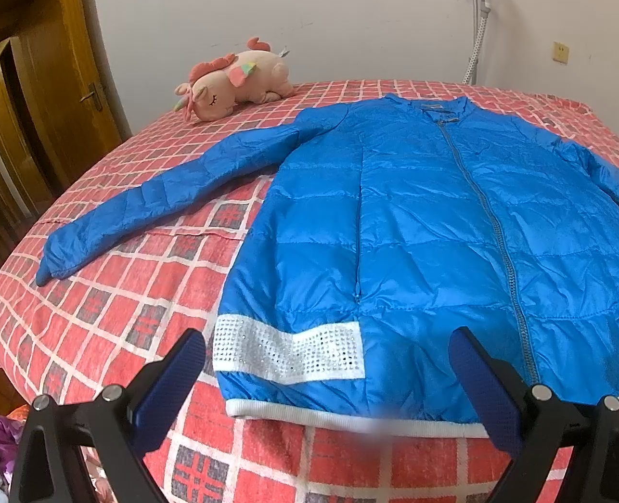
What's the z-distance of the blue quilted puffer jacket at (447, 242) from the camera in inches? 8.8
Is the pink plush unicorn at (235, 78) less than 9.6 inches away from where the picture was taken? (Y/N) N
Checking: how far is the red checked bedspread at (100, 314) from my camera right now in inches? 10.1
Point (580, 265) is how far from the camera in inches? 7.2
how far away is point (173, 322) from the camera in this shot
Use inches. 9.4
